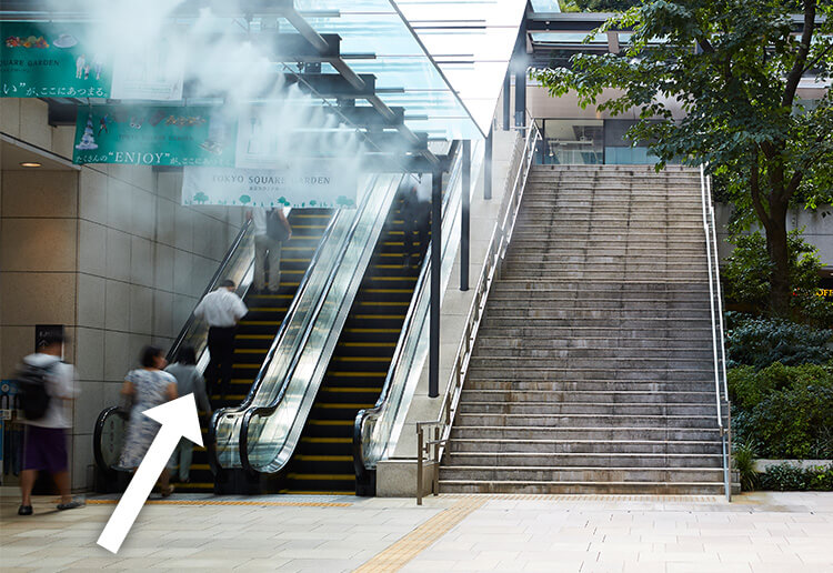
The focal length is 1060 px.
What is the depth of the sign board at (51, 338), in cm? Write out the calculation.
Opposite edges: (34, 338), (64, 338)
Real span ~ 32.3 cm
Apparent span = 64 - 34 = 30 px
Depth = focal length * real span / apparent span = 1060 * 32.3 / 30 = 1141.3 cm
